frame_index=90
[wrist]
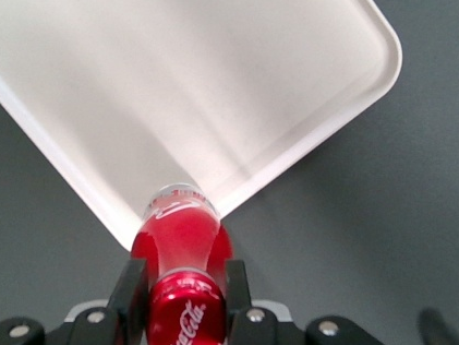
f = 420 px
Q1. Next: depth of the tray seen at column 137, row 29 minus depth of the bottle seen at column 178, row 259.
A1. ~133 mm

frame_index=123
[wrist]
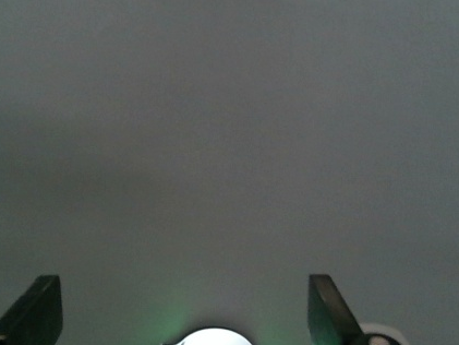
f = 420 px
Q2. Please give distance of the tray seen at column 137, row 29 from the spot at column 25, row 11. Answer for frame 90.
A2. ~82 mm

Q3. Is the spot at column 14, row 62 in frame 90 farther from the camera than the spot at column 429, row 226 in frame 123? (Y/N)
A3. N

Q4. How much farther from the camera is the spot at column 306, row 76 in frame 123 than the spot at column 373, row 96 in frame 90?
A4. 236 mm

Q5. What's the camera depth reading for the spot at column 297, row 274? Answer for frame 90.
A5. ~348 mm

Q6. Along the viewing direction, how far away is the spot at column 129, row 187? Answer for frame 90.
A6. ~320 mm

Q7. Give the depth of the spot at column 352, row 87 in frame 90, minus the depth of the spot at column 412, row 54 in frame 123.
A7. -234 mm

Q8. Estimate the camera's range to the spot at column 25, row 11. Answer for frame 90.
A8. ~288 mm

